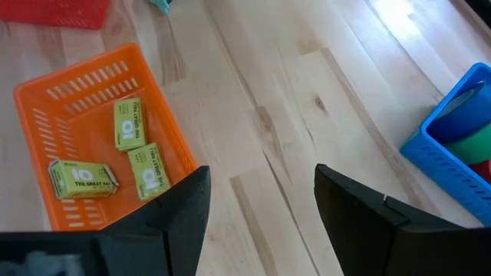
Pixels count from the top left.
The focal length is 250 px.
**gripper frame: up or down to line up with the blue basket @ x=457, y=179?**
Down.

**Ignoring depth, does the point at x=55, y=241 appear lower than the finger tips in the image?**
Yes.

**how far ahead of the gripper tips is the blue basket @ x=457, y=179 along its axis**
Approx. 0.106 metres.

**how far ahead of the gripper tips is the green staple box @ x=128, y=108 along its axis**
Approx. 0.157 metres.

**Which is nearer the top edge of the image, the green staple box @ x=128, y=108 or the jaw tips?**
The green staple box @ x=128, y=108.

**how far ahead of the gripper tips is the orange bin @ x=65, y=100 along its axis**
Approx. 0.149 metres.

